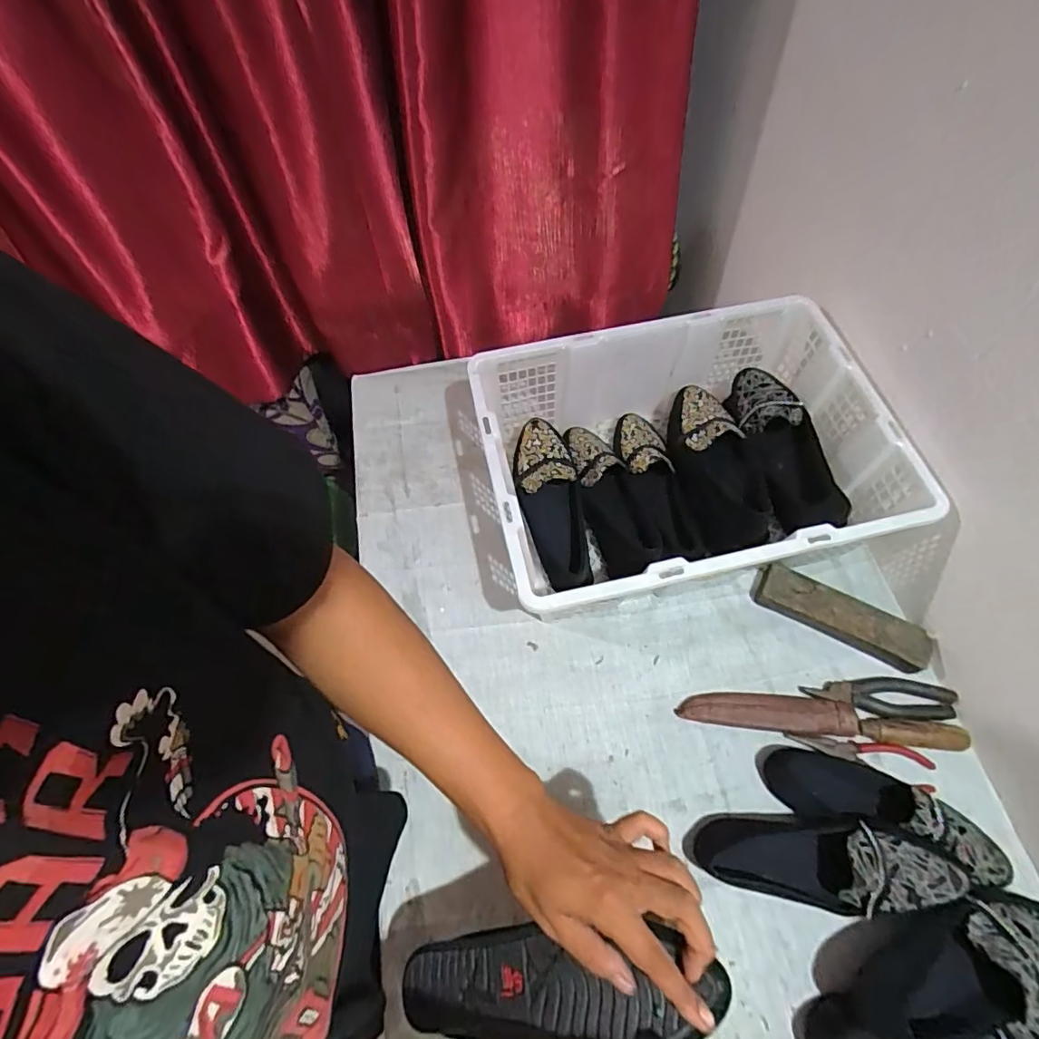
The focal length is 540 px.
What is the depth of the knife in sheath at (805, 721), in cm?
63.0
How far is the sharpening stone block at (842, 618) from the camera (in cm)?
67.2
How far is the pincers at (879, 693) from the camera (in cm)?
63.9
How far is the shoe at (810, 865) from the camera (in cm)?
54.1
